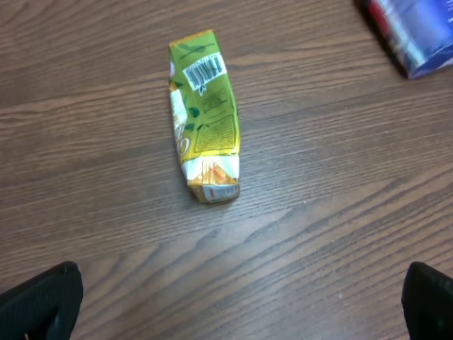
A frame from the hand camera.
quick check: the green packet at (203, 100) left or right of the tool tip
Left
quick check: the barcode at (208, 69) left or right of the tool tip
Left
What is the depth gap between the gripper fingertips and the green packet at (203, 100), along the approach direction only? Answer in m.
0.169 metres
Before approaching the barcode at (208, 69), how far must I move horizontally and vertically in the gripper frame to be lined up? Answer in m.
Left 0.022 metres, then up 0.038 metres
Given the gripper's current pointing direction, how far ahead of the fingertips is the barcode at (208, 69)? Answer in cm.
17.9 centimetres
